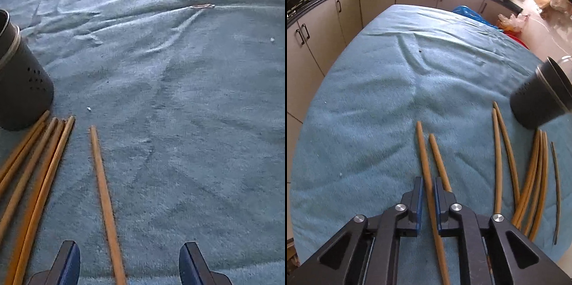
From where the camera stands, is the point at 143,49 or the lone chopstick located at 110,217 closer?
The lone chopstick located at 110,217.
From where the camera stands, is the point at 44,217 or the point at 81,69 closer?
The point at 44,217.
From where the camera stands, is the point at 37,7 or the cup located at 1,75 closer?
The cup located at 1,75.
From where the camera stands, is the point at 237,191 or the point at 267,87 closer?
The point at 237,191.
